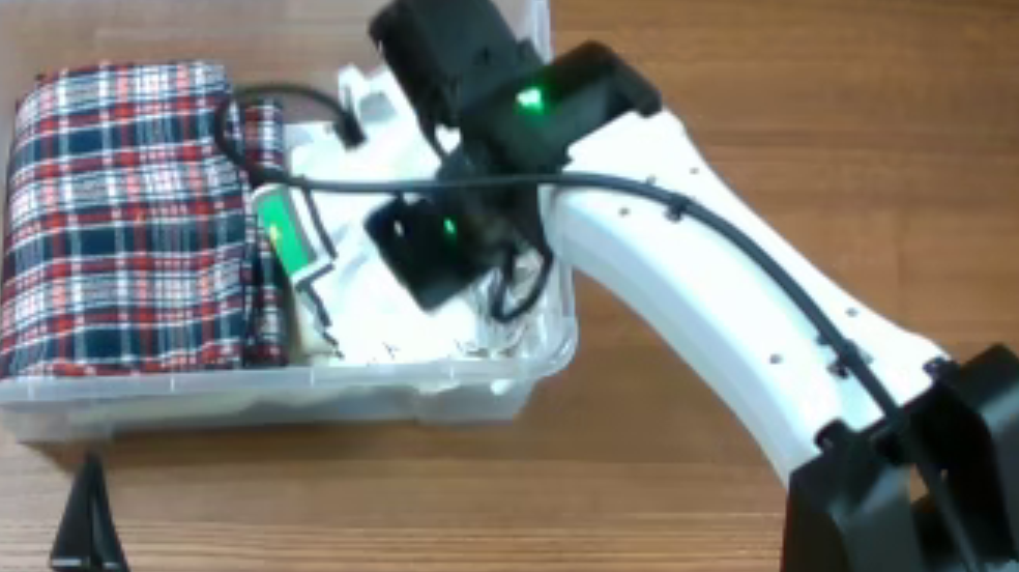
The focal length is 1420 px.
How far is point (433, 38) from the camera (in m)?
0.65
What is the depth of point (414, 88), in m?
0.68
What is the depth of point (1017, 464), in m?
0.49
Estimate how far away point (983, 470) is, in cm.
52.7
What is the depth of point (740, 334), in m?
0.52
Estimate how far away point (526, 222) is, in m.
0.63
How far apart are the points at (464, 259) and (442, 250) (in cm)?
1.3
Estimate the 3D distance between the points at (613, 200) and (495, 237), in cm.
15.7
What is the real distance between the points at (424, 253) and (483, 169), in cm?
16.6
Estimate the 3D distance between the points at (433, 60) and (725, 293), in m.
0.21
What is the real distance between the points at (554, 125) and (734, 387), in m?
0.13
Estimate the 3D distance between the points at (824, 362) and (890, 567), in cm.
7.6
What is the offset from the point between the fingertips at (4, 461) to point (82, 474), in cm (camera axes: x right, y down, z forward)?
4.7, 0.6, -2.6
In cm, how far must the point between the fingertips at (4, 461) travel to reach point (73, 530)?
7.9
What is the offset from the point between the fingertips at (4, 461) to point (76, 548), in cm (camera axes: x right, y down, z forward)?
5.3, 4.1, -6.3
